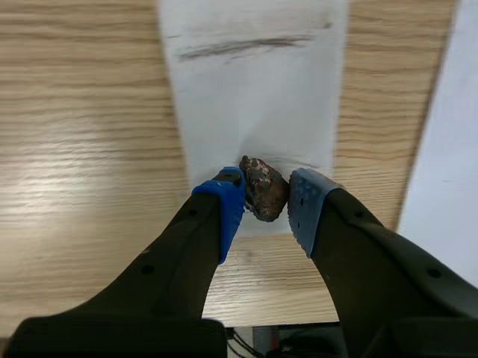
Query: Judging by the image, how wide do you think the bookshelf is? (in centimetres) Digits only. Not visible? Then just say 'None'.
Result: None
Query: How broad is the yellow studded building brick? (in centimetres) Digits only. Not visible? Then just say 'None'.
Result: None
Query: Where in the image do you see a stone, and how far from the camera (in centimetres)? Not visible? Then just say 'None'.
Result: 263,189, 13.1 cm
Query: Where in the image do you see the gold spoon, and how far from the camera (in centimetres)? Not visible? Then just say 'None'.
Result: None
